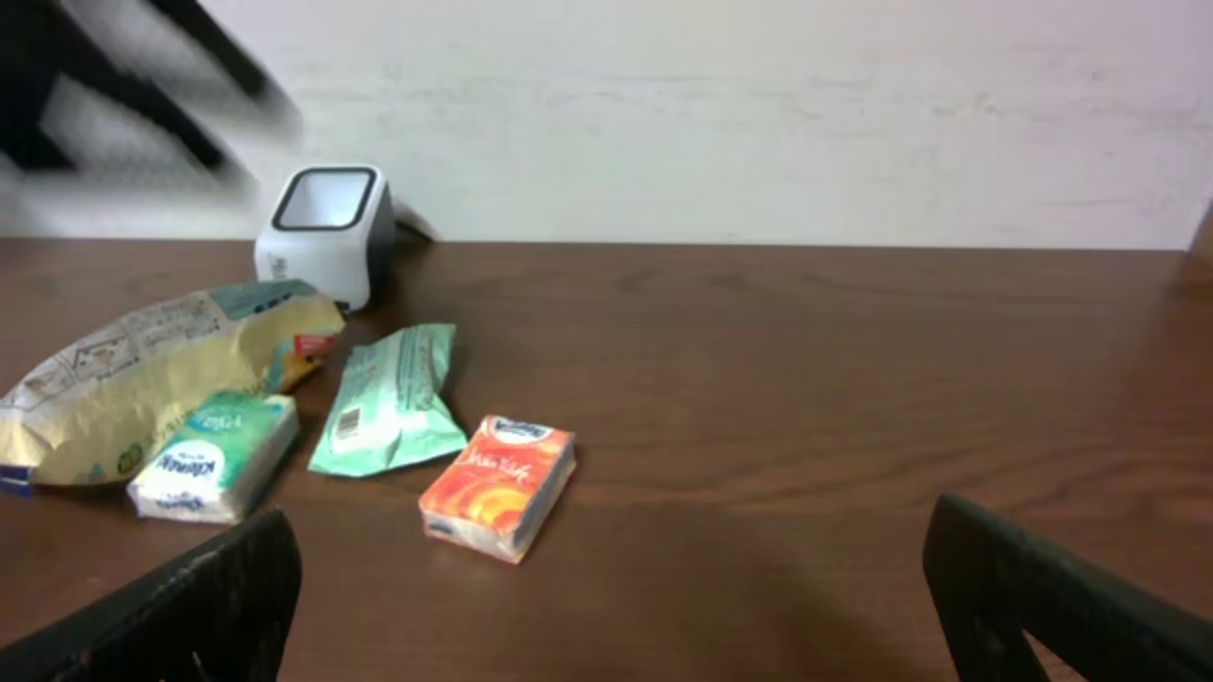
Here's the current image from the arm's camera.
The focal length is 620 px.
(1) Suppose a robot drags the large crinkled snack bag at (95, 410) a little to the left. Relative to the image, is that toward the centre or away from the centre?
A. away from the centre
B. toward the centre
Solution: A
(2) If this photo were flipped top-to-bottom, on which side would the large crinkled snack bag at (95, 410) appear, right or left?
A. right
B. left
Solution: B
